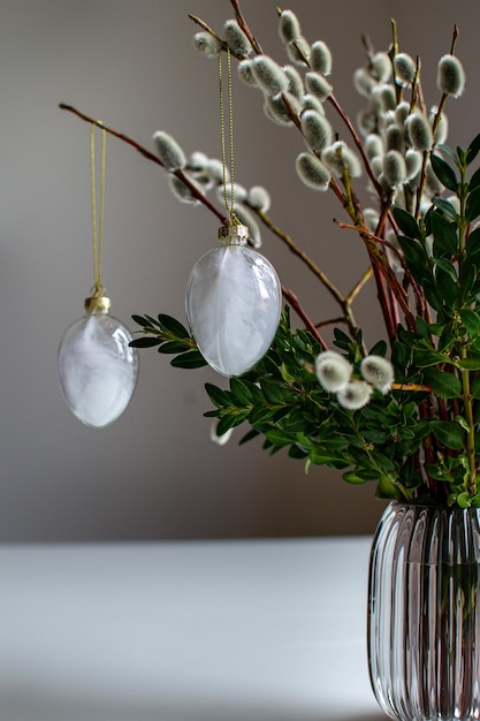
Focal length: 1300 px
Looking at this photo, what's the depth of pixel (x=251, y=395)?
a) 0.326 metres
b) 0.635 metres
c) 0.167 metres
b)
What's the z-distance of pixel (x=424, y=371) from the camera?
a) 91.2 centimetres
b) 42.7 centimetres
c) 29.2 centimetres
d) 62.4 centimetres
d)
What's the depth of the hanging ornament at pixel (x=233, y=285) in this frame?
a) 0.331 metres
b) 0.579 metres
b)
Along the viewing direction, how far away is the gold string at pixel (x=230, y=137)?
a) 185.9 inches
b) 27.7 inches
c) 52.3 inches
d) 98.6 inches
b)
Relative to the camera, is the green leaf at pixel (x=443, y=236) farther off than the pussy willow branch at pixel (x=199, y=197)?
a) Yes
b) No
b)
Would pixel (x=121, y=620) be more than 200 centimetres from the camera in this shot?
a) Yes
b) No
b)
